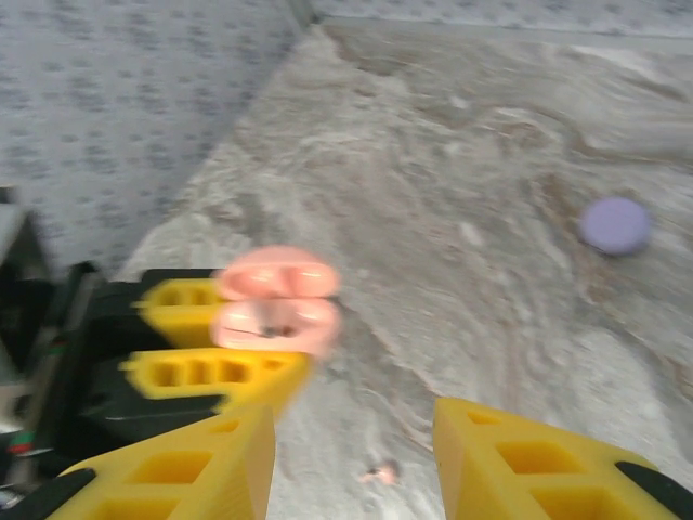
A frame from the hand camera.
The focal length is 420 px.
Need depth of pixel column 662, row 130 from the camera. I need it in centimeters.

Roughly 38.0 cm.

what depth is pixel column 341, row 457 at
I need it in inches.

Roughly 14.5 in.

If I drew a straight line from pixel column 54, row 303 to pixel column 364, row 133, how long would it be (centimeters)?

Roughly 43.0 cm.

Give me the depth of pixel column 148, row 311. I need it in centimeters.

Roughly 16.9 cm.

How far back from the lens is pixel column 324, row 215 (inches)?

Roughly 19.8 in.

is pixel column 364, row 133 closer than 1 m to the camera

Yes.

